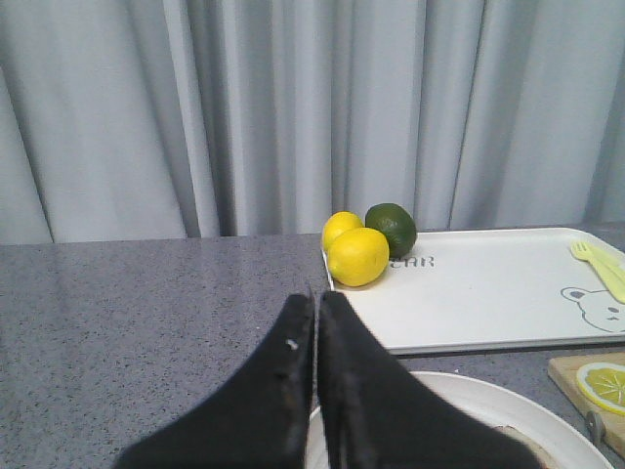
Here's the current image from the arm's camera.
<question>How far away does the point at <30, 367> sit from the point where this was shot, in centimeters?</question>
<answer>Approximately 44.0 cm.</answer>
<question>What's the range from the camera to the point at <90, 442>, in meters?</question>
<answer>Estimated at 0.354 m.</answer>
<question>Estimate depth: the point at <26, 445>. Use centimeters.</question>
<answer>Roughly 35.2 cm from the viewpoint.</answer>
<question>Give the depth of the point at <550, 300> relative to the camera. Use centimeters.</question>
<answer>I'd say 52.6 cm.</answer>
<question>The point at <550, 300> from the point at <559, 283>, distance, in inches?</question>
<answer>Around 1.9 in, point to point.</answer>
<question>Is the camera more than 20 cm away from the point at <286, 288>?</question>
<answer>Yes.</answer>
